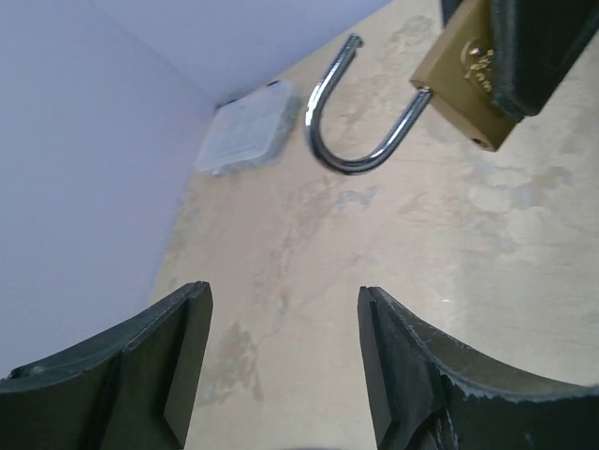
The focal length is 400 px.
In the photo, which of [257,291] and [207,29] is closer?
[257,291]

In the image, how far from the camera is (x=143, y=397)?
0.283 feet

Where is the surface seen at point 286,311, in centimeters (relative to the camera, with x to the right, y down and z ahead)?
(-1.5, 9.9, 46.1)

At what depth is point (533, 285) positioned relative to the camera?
11.68 inches

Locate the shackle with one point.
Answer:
(350, 164)

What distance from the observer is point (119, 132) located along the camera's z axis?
75.2 centimetres

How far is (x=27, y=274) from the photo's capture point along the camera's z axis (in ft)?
1.955

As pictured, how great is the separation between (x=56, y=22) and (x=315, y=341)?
714 millimetres

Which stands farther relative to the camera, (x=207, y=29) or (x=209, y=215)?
(x=207, y=29)

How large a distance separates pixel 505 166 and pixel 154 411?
1.166ft

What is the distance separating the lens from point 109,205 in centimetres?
70.8

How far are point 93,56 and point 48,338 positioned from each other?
502 millimetres

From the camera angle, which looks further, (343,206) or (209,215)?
(209,215)

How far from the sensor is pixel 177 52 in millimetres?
834

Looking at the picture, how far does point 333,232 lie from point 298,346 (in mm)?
133

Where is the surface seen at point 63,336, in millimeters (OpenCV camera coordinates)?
(-361, 169, 611)

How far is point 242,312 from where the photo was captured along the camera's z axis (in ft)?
1.690

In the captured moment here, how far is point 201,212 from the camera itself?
2.373 ft
